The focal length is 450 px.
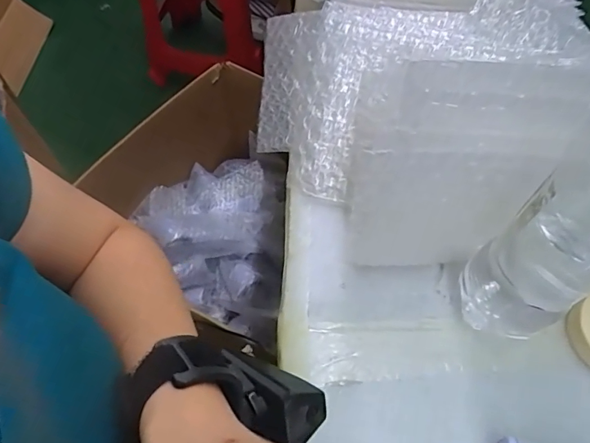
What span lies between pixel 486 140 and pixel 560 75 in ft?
0.147

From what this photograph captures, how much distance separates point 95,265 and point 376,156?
17.3 centimetres

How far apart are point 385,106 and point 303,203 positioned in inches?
4.36

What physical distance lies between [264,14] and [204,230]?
90.9 cm

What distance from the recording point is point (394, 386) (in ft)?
0.958

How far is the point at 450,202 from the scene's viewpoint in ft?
0.837

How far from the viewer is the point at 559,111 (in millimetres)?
213

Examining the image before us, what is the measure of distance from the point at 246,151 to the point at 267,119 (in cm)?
65.9

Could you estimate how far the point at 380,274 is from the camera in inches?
12.88

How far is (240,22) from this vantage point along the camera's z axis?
141.6 cm

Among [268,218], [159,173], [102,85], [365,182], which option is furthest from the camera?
[102,85]

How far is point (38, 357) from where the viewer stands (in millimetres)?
176

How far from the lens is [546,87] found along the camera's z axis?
8.22 inches

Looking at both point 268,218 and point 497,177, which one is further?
point 268,218

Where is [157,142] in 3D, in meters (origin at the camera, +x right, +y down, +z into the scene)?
(-0.320, -0.184, 1.074)

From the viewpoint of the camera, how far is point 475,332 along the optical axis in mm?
311

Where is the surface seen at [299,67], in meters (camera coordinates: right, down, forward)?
(0.004, -0.135, 0.396)

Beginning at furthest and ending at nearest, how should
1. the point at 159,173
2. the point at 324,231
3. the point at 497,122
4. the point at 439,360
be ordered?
the point at 159,173 → the point at 324,231 → the point at 439,360 → the point at 497,122

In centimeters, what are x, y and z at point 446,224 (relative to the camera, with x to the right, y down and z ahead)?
(9.6, 0.2, 28.1)

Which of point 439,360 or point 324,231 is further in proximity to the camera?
point 324,231

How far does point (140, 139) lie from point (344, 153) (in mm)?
845

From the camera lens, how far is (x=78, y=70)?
190.7 cm

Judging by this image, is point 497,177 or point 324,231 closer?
point 497,177
